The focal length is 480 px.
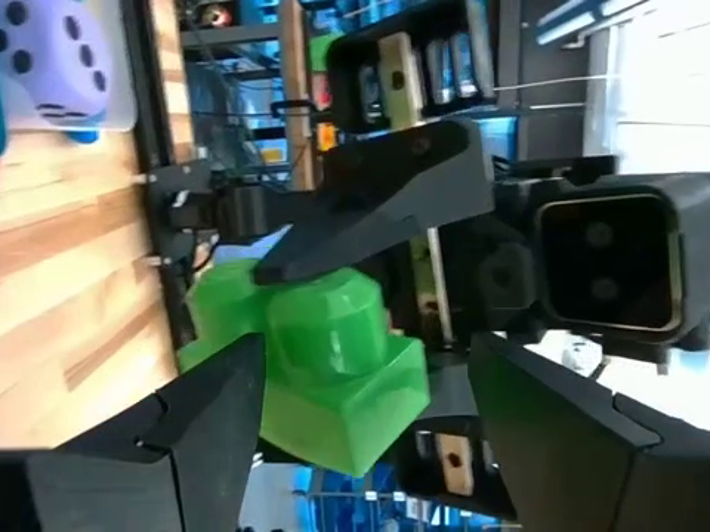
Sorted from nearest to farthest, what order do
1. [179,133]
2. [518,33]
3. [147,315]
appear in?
[147,315]
[179,133]
[518,33]

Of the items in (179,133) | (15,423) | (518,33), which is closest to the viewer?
(15,423)

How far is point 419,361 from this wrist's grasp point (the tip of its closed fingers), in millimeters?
19

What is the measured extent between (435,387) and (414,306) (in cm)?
4.0

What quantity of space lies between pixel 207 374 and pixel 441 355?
99 millimetres

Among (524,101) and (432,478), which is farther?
(524,101)

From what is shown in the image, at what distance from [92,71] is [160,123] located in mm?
270

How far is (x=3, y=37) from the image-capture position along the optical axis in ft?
1.073

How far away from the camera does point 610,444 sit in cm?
6.3

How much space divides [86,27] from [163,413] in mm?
409

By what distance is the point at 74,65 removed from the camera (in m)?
0.351

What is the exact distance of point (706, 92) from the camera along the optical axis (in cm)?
315.4

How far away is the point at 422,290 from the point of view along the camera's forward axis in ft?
0.581

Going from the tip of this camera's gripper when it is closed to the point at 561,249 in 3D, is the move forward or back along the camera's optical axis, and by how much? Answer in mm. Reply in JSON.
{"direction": "forward", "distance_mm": 58}

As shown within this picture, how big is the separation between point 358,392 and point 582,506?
0.050 m

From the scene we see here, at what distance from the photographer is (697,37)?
3.198 m

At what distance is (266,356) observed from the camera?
113 mm

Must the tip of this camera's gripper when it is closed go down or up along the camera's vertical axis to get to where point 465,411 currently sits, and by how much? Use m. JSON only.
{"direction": "down", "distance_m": 0.028}

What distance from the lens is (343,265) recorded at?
122 mm

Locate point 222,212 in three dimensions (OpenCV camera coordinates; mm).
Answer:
(-175, -71, 624)

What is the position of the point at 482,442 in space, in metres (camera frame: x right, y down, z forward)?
(0.050, 0.069, 0.189)

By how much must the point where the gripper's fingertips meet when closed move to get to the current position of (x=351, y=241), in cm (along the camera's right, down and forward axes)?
(-0.6, -2.6, 1.4)

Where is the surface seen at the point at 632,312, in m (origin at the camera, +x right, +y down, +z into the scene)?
(0.089, 0.015, 0.157)

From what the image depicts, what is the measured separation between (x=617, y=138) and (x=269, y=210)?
4.201m

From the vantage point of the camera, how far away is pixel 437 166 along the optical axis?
0.471 feet

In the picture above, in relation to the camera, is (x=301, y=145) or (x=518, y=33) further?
(x=518, y=33)
